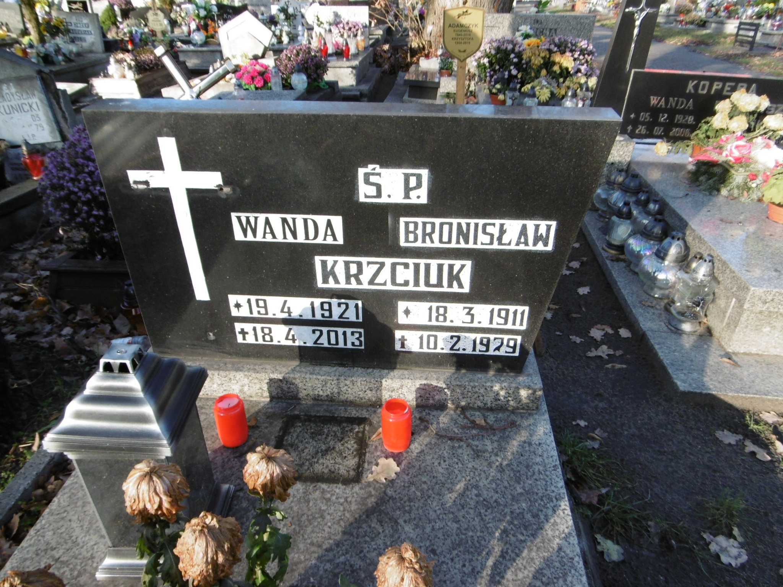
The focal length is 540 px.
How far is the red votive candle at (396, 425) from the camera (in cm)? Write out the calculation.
Edge pixels: (396, 398), (395, 452)
True size ≈ 12.2 cm
Apparent size = √((396 − 395)² + (452 − 398)²) = 54 px
Distance = focal length × true size / apparent size = 540 × 12.2 / 54 = 122.0 cm
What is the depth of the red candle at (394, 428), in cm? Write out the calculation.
Edge pixels: (396, 398), (396, 452)
True size ≈ 12.2 cm
Apparent size = 452 − 398 = 54 px
Distance = focal length × true size / apparent size = 540 × 12.2 / 54 = 122.0 cm
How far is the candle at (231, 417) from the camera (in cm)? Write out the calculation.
Edge pixels: (225, 394), (236, 447)
True size ≈ 12.3 cm
Apparent size = √((236 − 225)² + (447 − 394)²) = 54 px
Distance = focal length × true size / apparent size = 540 × 12.3 / 54 = 123.0 cm
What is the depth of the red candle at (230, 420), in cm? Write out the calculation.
Edge pixels: (225, 394), (236, 446)
True size ≈ 12.2 cm
Apparent size = √((236 − 225)² + (446 − 394)²) = 53 px
Distance = focal length × true size / apparent size = 540 × 12.2 / 53 = 124.3 cm
